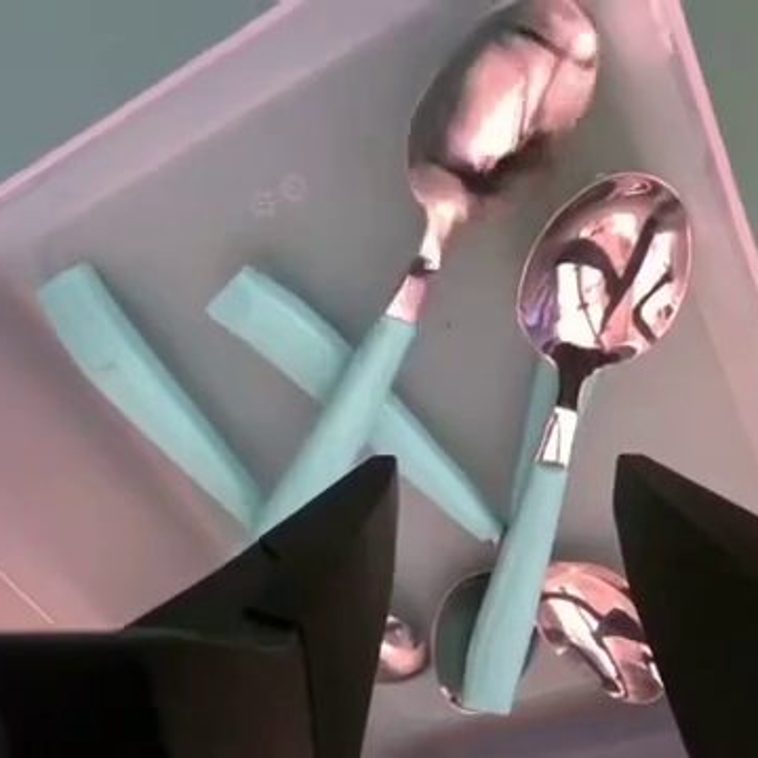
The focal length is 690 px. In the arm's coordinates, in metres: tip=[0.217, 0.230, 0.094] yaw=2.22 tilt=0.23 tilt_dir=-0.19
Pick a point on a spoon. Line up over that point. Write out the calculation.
Spoon: pixel (609, 262)
Where the gripper would land: (549, 318)
Gap right in the picture ≈ 0.013 m
Gap up in the picture ≈ 0.015 m
Picture right, in the arm's axes = (cos(yaw), sin(yaw)) = (cos(2.22), sin(2.22)) = (-0.605, 0.797)
Picture up, in the arm's axes = (-sin(yaw), cos(yaw)) = (-0.797, -0.605)
Move = gap right * picture right + gap up * picture up = 0.013 * (-0.605, 0.797) + 0.015 * (-0.797, -0.605) = (-0.020, 0.001) m
Goal = tip + move = (0.217, 0.230) + (-0.020, 0.001) = (0.197, 0.231) m
Distance to move = sqrt((-0.020)^2 + 0.001^2) = 0.02002 m
Lined up to begin with (within 0.02 m)? 0.02002 >= 0.02, so no
